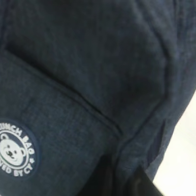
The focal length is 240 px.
[request] What does the arm have to do, in the gripper's frame, to bring its fingertips to the round white bear logo at 13,150? [cm] Return JSON. Positive means left and up and forward.
[reply] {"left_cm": 5.6, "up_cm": 0.7, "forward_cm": 1.2}
